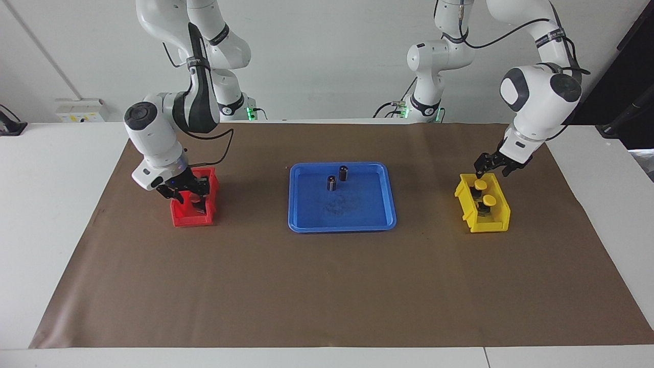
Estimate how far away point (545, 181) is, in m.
1.102
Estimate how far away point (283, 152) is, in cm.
115.7
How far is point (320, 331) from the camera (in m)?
0.803
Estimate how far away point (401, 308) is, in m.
0.841
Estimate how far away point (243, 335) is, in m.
0.795
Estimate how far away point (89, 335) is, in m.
0.788
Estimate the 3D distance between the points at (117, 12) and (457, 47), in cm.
151.3
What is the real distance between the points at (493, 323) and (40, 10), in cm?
220.0
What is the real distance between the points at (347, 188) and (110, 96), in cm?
164.1
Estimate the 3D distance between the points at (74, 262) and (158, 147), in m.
0.501
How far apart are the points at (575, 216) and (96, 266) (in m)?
1.474
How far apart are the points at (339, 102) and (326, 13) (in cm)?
55.1
